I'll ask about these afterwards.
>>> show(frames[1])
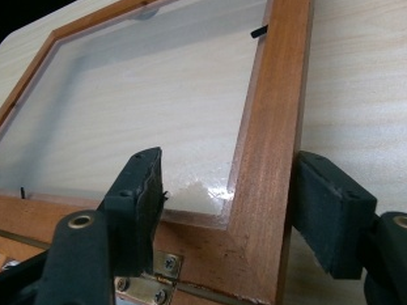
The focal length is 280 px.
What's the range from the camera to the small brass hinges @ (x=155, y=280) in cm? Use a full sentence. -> The small brass hinges @ (x=155, y=280) lies at roughly 7.8 centimeters from the camera.
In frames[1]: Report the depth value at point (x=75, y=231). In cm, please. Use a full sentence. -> The camera sees point (x=75, y=231) at a depth of 6.3 centimeters.
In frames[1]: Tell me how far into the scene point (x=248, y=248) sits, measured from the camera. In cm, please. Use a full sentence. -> The camera sees point (x=248, y=248) at a depth of 7.5 centimeters.
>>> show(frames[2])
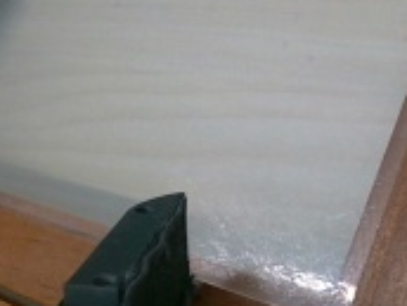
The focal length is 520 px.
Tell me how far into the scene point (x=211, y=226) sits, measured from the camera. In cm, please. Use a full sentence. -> Along the camera's viewing axis, point (x=211, y=226) is 16.7 centimeters out.
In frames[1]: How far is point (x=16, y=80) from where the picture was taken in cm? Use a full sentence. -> The estimated depth of point (x=16, y=80) from the camera is 36.6 centimeters.
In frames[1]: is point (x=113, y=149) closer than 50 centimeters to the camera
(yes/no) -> Yes.
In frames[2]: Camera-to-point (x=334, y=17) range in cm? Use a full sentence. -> Point (x=334, y=17) is at a depth of 17.6 centimeters.
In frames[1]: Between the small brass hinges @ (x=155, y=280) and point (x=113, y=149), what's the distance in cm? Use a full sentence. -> Taking depth into account, the small brass hinges @ (x=155, y=280) and point (x=113, y=149) are 14.4 centimeters apart.
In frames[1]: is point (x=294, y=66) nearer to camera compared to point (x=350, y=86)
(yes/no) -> Yes.
